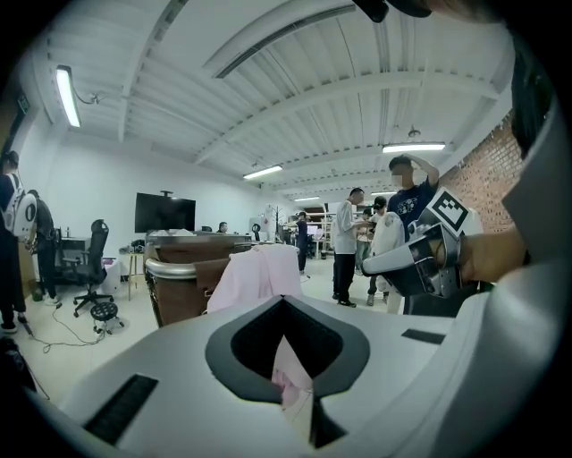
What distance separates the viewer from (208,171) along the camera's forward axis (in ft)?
10.983

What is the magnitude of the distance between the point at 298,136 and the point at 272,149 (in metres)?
0.750

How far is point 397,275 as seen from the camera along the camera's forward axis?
0.175 metres

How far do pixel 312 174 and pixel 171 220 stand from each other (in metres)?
4.219

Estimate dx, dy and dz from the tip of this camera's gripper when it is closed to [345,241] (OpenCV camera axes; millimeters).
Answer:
(876, 166, 1732)

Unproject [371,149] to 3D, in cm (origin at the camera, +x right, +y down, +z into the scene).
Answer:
(194.5, -171.6, 246.7)

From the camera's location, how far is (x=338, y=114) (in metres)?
1.712

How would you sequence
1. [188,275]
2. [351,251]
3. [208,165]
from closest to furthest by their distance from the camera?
[188,275], [351,251], [208,165]

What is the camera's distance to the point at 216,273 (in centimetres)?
20.0

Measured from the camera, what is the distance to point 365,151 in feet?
8.299

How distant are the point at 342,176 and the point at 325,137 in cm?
223.8

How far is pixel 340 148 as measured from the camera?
272.7 centimetres

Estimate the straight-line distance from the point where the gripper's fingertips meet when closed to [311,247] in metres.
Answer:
5.641

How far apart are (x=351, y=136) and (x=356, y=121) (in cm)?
44.2

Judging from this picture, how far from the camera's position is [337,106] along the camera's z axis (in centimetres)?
156.3

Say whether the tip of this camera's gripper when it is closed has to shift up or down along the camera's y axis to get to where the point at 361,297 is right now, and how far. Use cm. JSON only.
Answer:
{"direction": "down", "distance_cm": 118.5}

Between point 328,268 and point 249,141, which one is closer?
point 249,141

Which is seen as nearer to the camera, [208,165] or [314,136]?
[314,136]

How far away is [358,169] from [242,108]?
3620mm

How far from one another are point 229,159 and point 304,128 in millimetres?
2132

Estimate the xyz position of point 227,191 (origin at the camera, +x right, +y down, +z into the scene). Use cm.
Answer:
(-174.8, -108.1, 393.6)

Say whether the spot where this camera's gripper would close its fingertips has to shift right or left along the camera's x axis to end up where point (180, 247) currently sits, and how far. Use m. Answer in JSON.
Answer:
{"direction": "left", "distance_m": 0.355}

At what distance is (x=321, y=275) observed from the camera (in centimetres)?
330.1

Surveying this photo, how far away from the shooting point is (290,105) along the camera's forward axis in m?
1.465

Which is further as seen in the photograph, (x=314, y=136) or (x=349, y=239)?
(x=314, y=136)

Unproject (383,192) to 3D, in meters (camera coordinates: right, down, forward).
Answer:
(4.017, -1.370, 4.641)

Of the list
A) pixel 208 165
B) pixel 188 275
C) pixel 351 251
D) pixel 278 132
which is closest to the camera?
pixel 188 275
